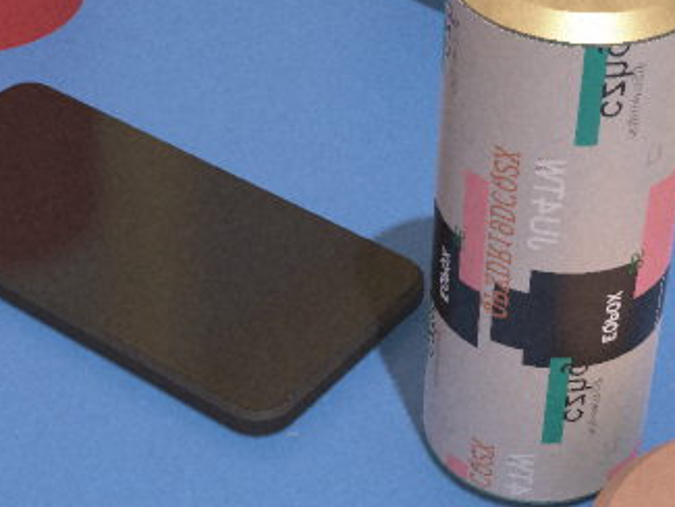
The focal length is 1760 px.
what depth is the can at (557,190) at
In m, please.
~0.35m
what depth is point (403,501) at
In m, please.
~0.41m
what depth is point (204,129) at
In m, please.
~0.53m
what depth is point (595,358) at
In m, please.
~0.38m
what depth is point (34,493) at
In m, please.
~0.41m
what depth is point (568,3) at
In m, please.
~0.33m
